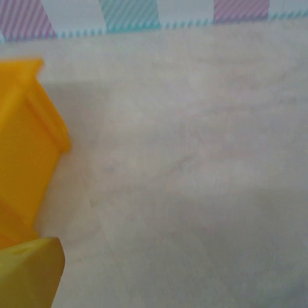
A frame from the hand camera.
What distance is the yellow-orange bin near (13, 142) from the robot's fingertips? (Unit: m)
It's 0.146m.

